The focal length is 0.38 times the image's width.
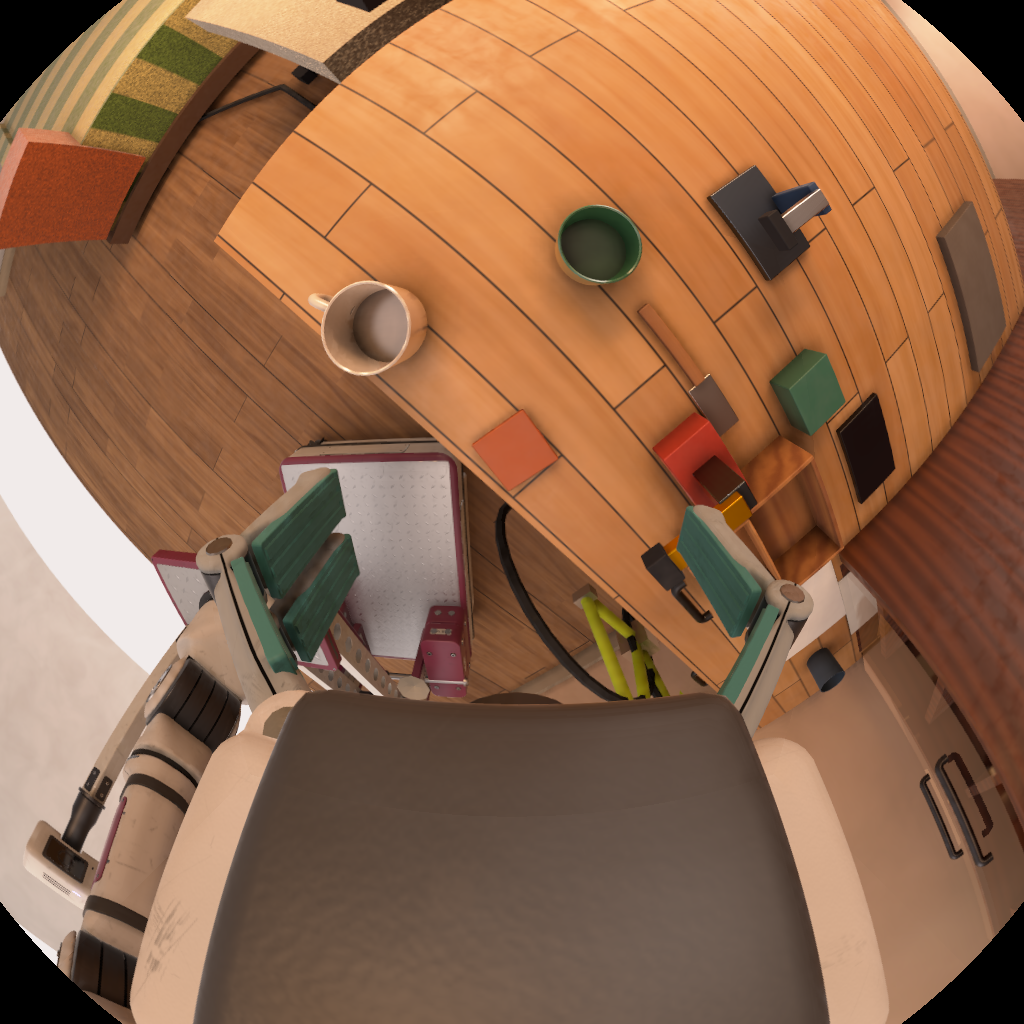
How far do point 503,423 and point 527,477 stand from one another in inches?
2.77

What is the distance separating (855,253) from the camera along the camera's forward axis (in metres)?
0.287

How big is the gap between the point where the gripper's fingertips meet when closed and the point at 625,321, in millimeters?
338

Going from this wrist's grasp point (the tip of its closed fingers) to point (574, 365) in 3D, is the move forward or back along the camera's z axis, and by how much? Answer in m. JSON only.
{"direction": "forward", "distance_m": 0.262}

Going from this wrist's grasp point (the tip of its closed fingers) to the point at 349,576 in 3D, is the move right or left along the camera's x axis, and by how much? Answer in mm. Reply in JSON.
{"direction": "left", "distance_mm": 61}

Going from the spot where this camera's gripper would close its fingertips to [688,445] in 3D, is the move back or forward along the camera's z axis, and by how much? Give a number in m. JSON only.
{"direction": "forward", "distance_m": 0.259}

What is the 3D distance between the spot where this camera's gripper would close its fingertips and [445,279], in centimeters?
33.7

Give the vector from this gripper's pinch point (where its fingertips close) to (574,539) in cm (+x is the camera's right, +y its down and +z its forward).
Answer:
(8.0, 3.1, 36.7)

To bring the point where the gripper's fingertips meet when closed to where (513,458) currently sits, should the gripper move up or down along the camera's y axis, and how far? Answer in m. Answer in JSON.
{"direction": "up", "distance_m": 0.066}

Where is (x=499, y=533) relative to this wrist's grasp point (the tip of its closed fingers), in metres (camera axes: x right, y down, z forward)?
(-0.030, 0.044, 0.753)

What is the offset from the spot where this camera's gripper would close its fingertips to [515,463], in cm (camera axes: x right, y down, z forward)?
(0.3, -6.0, 31.0)

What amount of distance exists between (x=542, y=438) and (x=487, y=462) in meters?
0.069

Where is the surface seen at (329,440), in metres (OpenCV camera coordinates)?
(-0.608, -0.238, 1.180)

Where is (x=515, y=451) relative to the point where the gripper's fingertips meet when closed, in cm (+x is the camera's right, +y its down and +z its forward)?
(0.3, -7.3, 30.3)

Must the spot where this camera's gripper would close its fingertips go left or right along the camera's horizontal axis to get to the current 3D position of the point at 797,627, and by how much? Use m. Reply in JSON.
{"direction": "right", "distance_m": 0.073}

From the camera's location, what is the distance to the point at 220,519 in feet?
4.381

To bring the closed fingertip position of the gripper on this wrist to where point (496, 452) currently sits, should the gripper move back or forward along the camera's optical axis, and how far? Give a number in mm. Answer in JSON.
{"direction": "forward", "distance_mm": 303}

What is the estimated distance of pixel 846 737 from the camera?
1.993 feet

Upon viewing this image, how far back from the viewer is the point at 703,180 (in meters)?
0.280

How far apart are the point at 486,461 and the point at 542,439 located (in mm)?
69
